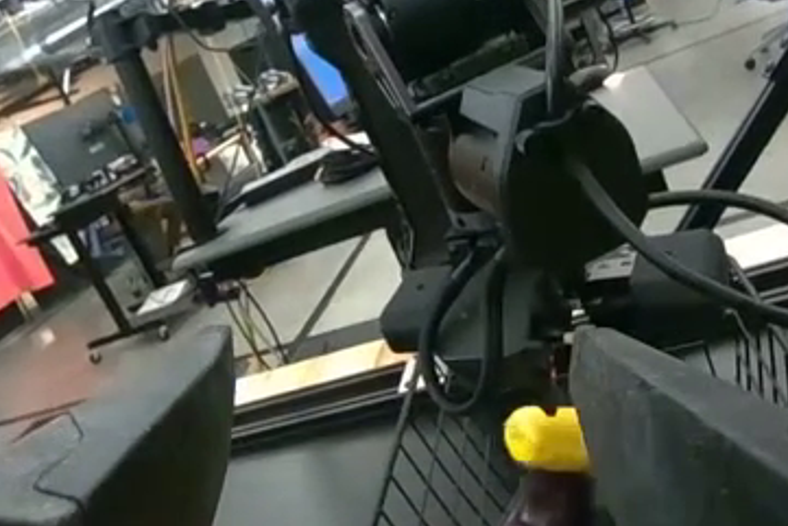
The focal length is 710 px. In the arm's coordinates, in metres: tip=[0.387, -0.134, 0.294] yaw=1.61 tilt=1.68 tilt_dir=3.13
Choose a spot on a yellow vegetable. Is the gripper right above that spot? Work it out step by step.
Yellow vegetable: at (546, 446)
Going straight down, the gripper lands: below the picture
Error right in the picture: about 0.044 m
Error up in the picture: about 0.297 m
Picture right, in the arm's axes = (cos(yaw), sin(yaw)) = (cos(1.61), sin(1.61)) = (-0.039, 0.999)
Picture up, in the arm's axes = (-sin(yaw), cos(yaw)) = (-0.999, -0.039)
Move = error right * picture right + error up * picture up = 0.044 * (-0.039, 0.999) + 0.297 * (-0.999, -0.039) = (-0.298, 0.032) m
Goal = tip + move = (0.387, -0.134) + (-0.298, 0.032) = (0.089, -0.102) m
Distance to move = sqrt((-0.298)^2 + 0.032^2) = 0.300 m
Lined up (within 0.02 m)? 0.300 >= 0.02, so no
